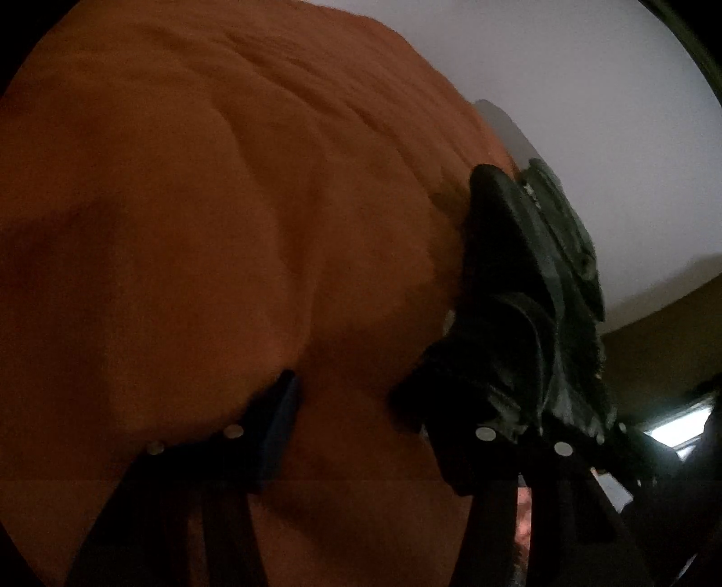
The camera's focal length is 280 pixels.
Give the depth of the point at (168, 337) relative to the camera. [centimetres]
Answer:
9.1 cm
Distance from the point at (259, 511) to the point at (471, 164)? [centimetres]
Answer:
46.6 cm
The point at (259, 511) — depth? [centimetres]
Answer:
9.0 cm
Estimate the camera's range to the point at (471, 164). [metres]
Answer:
0.366 m
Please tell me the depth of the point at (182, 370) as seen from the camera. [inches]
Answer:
3.6 in
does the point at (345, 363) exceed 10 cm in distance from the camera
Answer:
yes
